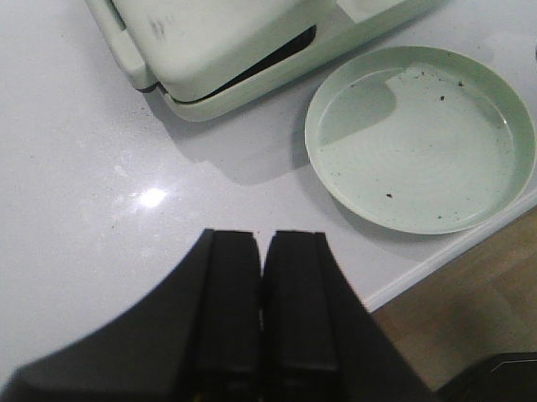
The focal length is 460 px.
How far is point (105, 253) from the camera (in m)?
0.39
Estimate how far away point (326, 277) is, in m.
0.09
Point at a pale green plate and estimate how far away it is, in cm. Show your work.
Pixel: (421, 139)
Opposite edges: (306, 140), (535, 140)
Span in the image = 535 - 306 = 229 px
Actual span ~ 18.2 cm
Depth = focal length * actual span / span in the image = 460 * 18.2 / 229 = 36.6 cm
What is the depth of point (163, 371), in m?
0.06
